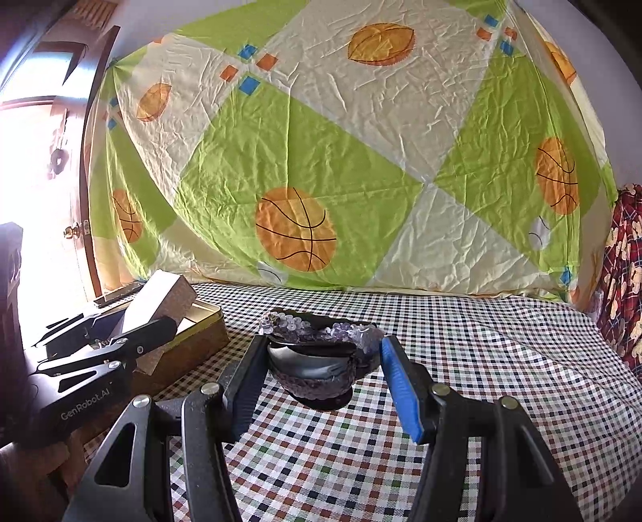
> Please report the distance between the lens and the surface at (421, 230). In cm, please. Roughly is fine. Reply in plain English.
The surface at (421, 230) lies at roughly 39 cm from the camera.
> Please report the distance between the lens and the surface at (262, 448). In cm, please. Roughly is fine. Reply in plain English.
The surface at (262, 448) lies at roughly 16 cm from the camera.
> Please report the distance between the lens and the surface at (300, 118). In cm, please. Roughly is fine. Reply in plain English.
The surface at (300, 118) lies at roughly 37 cm from the camera.
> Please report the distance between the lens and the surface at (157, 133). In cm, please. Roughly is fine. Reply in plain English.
The surface at (157, 133) lies at roughly 42 cm from the camera.
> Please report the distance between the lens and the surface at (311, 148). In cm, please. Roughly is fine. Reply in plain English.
The surface at (311, 148) lies at roughly 39 cm from the camera.
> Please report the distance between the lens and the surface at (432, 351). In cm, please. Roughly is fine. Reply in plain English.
The surface at (432, 351) lies at roughly 28 cm from the camera.
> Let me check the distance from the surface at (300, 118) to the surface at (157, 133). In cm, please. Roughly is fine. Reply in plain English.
The 3D distance between the surface at (300, 118) and the surface at (157, 133) comes to 37 cm.
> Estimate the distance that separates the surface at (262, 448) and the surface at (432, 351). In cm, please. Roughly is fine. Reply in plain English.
Taking depth into account, the surface at (262, 448) and the surface at (432, 351) are 23 cm apart.
